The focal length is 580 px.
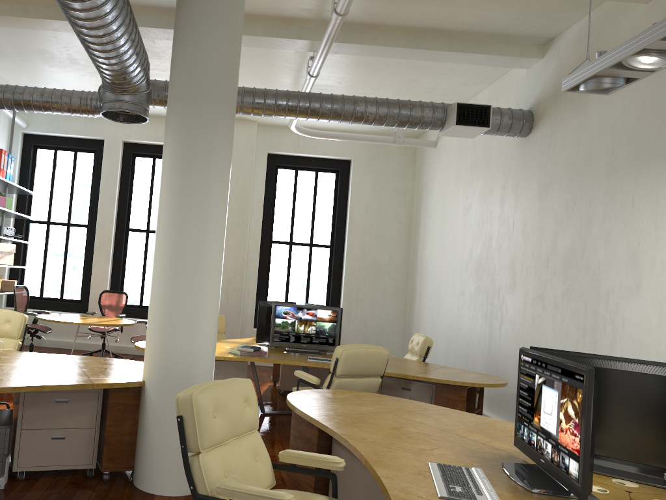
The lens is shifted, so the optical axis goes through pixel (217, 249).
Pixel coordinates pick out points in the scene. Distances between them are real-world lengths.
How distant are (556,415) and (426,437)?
832 millimetres

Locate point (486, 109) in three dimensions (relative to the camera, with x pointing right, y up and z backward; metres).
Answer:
(2.99, 1.56, -6.43)

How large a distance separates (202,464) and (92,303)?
846 centimetres

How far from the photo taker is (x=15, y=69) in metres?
8.83

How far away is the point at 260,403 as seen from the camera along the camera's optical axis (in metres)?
6.65

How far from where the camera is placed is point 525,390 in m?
2.84

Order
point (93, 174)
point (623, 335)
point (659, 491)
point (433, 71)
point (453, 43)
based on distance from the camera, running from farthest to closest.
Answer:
point (93, 174) > point (433, 71) > point (453, 43) > point (623, 335) > point (659, 491)

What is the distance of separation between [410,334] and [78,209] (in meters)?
10.2

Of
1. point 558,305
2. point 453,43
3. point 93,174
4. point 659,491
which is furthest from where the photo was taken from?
point 93,174

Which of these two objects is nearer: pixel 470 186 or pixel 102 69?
pixel 102 69

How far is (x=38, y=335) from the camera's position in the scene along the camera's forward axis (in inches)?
345

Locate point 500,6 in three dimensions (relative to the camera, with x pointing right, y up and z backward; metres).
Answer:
(2.81, 2.42, -5.74)

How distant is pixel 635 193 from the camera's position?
4.85 metres

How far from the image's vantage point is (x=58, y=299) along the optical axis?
36.0ft

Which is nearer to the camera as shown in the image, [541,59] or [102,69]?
[102,69]

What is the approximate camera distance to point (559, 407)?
2.43 meters

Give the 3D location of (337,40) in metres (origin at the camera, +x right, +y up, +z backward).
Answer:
(1.36, 2.38, -6.54)

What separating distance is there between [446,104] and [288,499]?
5.69m

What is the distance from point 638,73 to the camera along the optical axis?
3.32 meters

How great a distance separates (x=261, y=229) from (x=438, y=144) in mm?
3361

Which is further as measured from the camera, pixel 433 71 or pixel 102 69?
pixel 433 71

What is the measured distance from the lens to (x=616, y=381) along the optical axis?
279 centimetres

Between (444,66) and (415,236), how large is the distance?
12.4 feet
